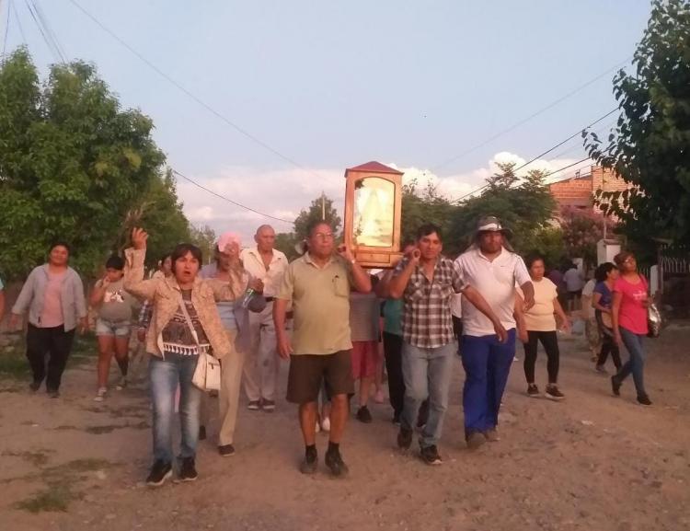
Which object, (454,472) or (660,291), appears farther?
(660,291)

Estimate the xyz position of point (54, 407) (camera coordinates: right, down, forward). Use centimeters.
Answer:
(-315, 154, 902)

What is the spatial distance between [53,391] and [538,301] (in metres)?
5.67

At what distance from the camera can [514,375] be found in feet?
37.9

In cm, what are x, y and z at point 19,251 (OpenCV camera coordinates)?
(-545, -23, 1394)

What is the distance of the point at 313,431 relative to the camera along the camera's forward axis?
20.8 feet

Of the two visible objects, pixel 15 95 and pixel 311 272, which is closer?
pixel 311 272

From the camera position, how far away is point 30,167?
13.8 m

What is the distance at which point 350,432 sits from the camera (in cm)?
769

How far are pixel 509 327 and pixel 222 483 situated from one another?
270 cm

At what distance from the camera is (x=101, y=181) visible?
1435 centimetres

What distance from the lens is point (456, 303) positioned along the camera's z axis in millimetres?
7586

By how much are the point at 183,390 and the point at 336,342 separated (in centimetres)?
117

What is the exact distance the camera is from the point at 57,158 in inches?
549

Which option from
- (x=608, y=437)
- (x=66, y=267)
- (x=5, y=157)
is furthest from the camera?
(x=5, y=157)

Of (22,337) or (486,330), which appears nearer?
(486,330)

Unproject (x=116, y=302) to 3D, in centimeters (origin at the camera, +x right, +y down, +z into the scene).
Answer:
(-267, 43, 970)

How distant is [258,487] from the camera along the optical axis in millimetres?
5984

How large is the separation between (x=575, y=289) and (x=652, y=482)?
17913mm

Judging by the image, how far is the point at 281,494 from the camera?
5809 millimetres

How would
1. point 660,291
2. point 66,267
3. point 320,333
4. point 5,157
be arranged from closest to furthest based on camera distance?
point 320,333
point 66,267
point 5,157
point 660,291

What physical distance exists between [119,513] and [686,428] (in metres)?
5.27

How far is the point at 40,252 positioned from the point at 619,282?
31.1ft
